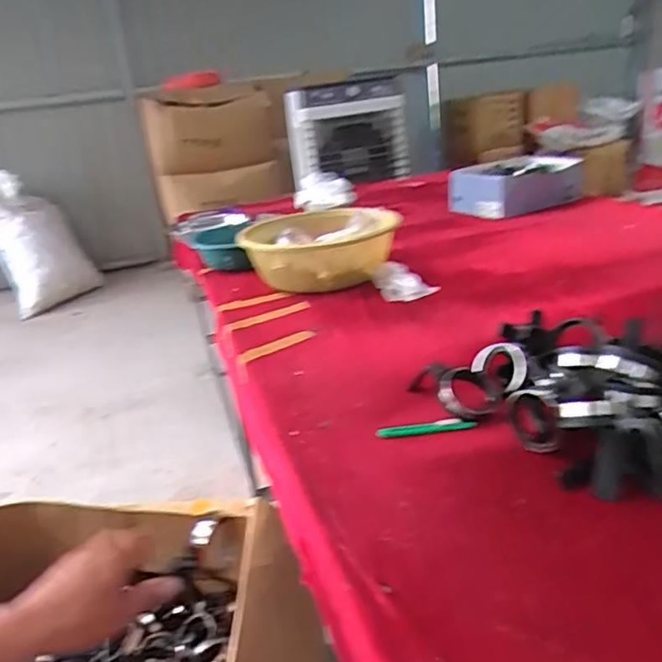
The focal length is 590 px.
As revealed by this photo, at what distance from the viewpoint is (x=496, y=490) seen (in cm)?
62.5

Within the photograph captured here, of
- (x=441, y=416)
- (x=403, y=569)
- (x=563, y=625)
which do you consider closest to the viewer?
(x=563, y=625)

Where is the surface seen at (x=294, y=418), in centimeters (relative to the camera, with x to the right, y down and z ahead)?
(-4.9, 11.9, 80.6)

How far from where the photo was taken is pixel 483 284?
48.54 inches

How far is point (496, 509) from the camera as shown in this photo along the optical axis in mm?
601

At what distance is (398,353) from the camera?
3.034ft

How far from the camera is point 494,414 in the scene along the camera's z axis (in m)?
0.719

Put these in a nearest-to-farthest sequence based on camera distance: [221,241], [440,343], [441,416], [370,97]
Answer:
[441,416] → [440,343] → [221,241] → [370,97]

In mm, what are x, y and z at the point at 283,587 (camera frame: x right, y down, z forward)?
(-82, 445, 1032)

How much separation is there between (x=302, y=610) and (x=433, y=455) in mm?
495

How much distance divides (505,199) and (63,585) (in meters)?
1.495

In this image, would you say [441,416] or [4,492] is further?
[4,492]

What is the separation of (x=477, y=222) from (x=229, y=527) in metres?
1.065

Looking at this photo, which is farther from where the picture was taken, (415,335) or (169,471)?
(169,471)

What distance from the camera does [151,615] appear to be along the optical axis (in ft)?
3.705

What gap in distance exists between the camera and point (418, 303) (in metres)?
1.173

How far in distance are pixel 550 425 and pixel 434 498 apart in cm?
16.9

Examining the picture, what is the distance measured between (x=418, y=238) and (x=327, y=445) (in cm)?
102.0

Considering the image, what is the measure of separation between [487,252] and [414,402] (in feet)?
2.298

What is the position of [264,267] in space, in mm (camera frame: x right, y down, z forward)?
(-138, -132, 1229)

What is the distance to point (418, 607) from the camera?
501 mm

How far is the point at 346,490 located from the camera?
0.661 m

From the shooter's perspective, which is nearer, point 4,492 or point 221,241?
point 221,241
